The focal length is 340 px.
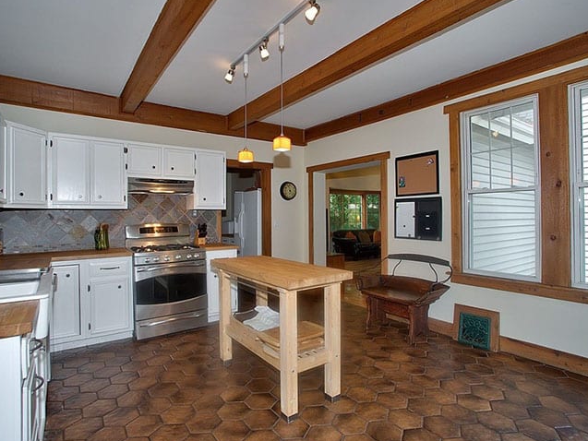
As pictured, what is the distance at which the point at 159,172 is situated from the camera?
4.07 metres

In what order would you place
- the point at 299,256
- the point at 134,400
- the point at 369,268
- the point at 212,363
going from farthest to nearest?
1. the point at 369,268
2. the point at 299,256
3. the point at 212,363
4. the point at 134,400

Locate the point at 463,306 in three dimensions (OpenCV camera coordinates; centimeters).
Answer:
(180, 91, 355)

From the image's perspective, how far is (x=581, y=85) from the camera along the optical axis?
2821 mm

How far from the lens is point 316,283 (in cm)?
220

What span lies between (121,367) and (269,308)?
141 centimetres

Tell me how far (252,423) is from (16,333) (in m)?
1.48

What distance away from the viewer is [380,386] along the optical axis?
2626 millimetres

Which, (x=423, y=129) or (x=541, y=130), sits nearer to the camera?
(x=541, y=130)

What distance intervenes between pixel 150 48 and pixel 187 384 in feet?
8.91

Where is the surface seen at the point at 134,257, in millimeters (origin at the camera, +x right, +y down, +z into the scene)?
(-1704, 400, 3609)

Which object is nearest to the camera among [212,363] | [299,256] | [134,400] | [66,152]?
[134,400]

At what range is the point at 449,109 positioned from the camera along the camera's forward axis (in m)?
3.68

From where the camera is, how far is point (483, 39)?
2.73 metres

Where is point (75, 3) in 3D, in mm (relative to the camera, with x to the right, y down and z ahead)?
(-1494, -1485, 2316)

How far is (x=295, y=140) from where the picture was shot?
18.4 feet

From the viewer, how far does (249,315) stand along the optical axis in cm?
293

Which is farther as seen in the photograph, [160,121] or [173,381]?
[160,121]

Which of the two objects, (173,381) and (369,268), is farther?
(369,268)

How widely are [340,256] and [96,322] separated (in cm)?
491

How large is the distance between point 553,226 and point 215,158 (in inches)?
148

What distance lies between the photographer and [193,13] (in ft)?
6.89

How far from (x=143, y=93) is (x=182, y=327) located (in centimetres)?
257
